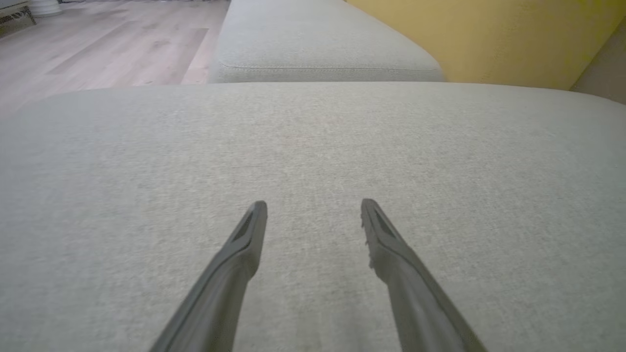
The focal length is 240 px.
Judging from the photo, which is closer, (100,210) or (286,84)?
(100,210)

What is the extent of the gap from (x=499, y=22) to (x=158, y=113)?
2.138 feet

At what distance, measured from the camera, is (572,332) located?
121mm

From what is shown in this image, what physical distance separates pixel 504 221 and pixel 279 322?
0.16 meters

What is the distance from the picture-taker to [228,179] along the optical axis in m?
0.18

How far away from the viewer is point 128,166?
0.600ft

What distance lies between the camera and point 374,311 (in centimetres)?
12.3

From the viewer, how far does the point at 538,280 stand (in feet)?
0.45

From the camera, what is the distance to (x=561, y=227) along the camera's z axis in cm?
16.5

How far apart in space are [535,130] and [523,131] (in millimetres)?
19

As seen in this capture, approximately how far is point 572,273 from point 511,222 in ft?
0.15

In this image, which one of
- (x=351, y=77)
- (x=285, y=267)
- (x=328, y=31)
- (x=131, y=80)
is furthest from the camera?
(x=131, y=80)

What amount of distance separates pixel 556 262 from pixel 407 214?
0.10 m

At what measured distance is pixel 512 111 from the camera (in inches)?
11.40

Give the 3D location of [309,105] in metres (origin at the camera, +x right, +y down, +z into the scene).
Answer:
(-0.004, -0.091, 0.269)

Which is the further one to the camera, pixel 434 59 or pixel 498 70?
pixel 434 59

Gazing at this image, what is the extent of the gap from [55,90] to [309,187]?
151.0cm

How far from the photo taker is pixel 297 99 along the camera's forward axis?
0.28 m

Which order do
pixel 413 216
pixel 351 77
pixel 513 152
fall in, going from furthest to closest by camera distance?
1. pixel 351 77
2. pixel 513 152
3. pixel 413 216

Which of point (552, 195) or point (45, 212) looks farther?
point (552, 195)

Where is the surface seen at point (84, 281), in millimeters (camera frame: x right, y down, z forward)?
(-123, 51, 122)

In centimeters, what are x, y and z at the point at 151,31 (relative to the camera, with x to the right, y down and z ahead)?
(-124.2, -119.8, 178.0)

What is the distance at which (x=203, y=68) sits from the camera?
129.7 centimetres
